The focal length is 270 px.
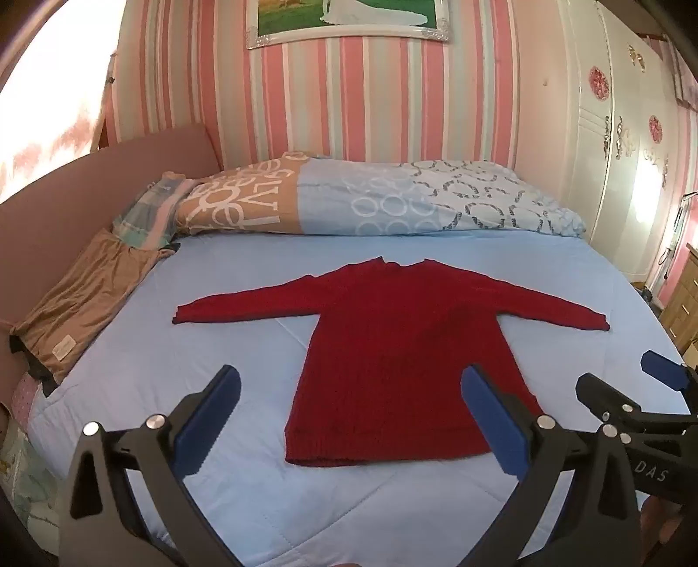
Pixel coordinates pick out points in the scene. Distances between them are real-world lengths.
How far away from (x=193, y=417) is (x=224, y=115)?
2.080 meters

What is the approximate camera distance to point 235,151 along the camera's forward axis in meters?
1.662

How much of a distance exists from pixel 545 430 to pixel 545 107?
6.088 feet

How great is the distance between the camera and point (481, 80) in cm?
124.6

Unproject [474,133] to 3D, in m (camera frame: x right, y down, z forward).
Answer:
(0.867, -1.056, 1.485)

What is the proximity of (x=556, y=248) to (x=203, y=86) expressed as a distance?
7.702 ft

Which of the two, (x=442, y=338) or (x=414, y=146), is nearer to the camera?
(x=442, y=338)

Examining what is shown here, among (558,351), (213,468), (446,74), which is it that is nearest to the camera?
(213,468)

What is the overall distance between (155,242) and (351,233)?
33.04 inches

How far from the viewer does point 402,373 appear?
45.0cm

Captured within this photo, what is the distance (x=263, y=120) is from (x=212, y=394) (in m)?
1.945

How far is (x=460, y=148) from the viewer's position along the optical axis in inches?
61.63

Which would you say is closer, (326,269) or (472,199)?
(326,269)

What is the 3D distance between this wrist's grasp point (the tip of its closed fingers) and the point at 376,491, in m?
0.292

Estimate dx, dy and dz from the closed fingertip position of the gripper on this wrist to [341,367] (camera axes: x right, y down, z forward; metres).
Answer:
(-0.014, 0.109, 0.336)

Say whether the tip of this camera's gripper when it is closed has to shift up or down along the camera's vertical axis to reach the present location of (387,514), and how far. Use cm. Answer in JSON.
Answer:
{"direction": "down", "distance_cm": 26.5}

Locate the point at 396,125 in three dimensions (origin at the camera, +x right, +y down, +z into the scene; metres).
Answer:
(0.314, -1.059, 1.526)

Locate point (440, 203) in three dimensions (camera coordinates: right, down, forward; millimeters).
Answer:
(330, -299, 901)

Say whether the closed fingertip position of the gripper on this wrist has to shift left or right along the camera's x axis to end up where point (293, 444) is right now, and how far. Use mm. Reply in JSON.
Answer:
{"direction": "left", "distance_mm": 80}

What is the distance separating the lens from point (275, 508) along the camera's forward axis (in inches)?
10.29

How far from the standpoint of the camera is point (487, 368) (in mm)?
437

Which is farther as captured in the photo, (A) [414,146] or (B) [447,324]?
(A) [414,146]

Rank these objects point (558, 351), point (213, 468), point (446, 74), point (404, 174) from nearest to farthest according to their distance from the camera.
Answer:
point (213, 468), point (558, 351), point (404, 174), point (446, 74)

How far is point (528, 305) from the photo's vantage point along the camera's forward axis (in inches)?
22.86

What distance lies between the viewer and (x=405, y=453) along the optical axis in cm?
32.3

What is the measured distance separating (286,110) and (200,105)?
0.703 metres

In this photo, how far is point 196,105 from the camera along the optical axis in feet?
4.648
